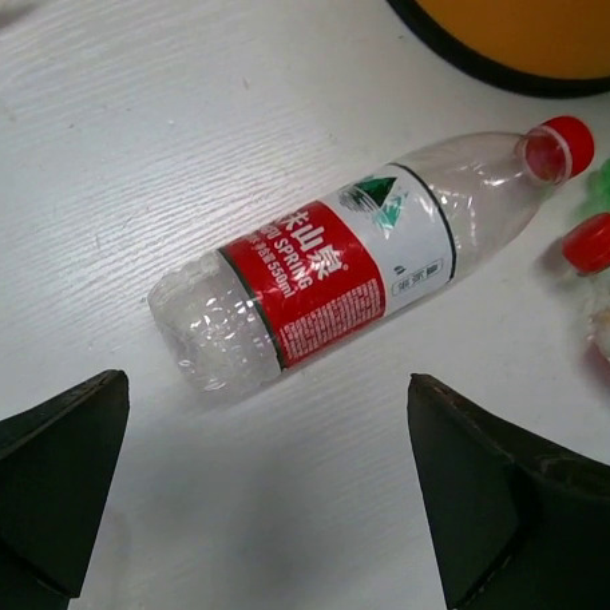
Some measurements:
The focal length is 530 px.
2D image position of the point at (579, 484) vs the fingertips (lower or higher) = lower
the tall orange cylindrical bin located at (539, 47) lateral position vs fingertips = right by 13 cm
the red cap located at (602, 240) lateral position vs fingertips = right by 16 cm
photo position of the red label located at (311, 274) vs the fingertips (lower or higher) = higher
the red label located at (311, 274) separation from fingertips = 7 cm
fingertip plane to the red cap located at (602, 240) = 11 cm
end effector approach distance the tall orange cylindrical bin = 19 cm
